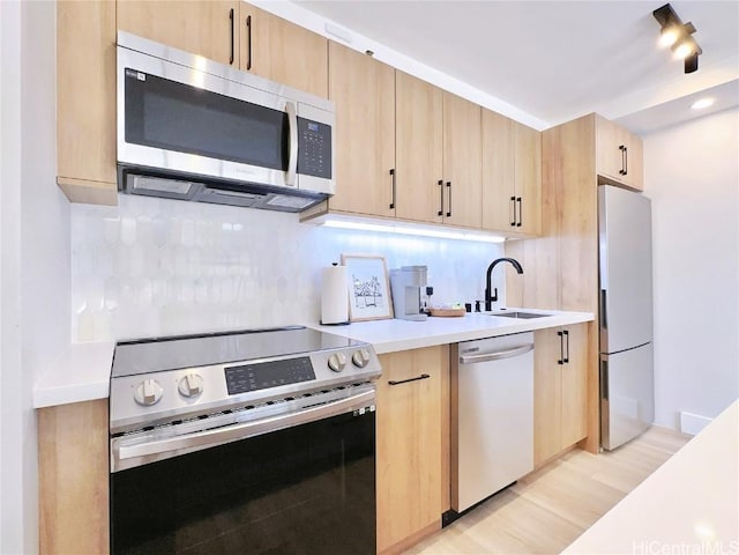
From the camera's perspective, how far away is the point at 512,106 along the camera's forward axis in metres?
2.84

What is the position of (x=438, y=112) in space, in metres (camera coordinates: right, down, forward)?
(0.38, -0.91, 1.98)

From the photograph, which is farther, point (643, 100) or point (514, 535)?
point (643, 100)

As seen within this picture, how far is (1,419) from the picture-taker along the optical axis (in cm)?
67

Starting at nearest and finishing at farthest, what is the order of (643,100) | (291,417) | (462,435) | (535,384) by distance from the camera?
1. (291,417)
2. (462,435)
3. (535,384)
4. (643,100)

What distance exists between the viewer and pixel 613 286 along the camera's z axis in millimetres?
2391

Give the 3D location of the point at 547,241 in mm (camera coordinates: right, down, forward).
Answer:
(1317, -269, 2650)

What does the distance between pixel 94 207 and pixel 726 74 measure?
344 cm

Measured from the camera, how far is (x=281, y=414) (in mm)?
1067

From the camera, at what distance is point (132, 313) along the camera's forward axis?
1.41 metres

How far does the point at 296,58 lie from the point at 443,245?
4.77 ft

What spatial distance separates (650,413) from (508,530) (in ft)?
6.00

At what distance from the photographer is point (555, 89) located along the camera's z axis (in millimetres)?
2564

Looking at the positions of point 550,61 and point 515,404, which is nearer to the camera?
point 515,404

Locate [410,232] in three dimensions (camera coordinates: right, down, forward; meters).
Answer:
(0.26, -0.28, 2.27)

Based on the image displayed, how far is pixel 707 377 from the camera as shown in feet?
8.38

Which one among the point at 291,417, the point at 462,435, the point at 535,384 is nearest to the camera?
the point at 291,417

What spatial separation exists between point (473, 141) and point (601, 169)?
989 millimetres

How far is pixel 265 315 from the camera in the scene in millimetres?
1719

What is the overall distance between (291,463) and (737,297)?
3066 mm

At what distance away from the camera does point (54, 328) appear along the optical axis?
1050 millimetres

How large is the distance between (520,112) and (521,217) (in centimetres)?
103

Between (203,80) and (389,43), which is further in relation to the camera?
(389,43)
